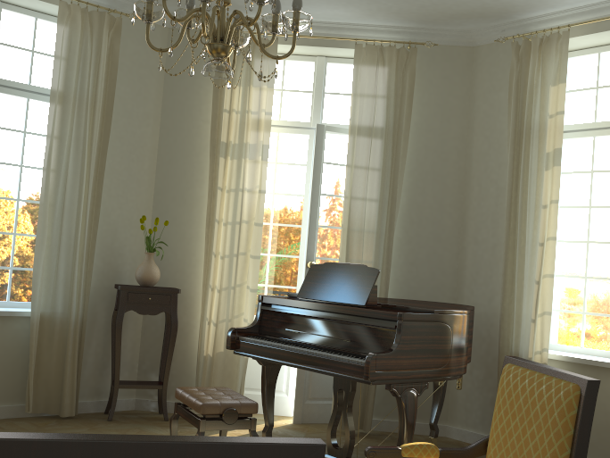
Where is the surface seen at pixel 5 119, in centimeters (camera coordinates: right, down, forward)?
(-250, -92, 678)

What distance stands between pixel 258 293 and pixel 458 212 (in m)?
2.01

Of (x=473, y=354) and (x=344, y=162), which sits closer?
(x=473, y=354)

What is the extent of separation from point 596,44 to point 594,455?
3.28 m

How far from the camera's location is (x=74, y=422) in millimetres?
6489

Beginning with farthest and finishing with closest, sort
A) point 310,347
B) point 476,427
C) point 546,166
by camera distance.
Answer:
point 476,427, point 546,166, point 310,347

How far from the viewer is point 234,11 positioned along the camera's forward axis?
3.22 meters

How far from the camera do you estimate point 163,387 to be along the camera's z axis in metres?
6.82

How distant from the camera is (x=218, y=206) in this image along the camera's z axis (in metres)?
7.05

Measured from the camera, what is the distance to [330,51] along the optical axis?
7.34 metres

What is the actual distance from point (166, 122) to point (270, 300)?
234 cm

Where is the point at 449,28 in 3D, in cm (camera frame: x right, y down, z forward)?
(129, -178, 696)

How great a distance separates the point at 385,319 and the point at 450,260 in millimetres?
2249

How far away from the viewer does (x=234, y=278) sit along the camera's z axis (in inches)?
276

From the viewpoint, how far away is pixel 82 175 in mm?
6659

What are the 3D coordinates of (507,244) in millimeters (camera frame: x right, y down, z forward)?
(1643, 123, 6324)

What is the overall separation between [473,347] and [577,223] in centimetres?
138

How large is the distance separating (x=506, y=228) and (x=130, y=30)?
12.2 feet

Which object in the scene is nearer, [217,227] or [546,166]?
[546,166]

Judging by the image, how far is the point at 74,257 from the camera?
662 centimetres

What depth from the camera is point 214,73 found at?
334 centimetres

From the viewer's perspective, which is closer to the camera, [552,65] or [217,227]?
[552,65]

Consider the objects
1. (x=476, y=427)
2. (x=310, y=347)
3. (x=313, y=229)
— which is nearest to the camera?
(x=310, y=347)
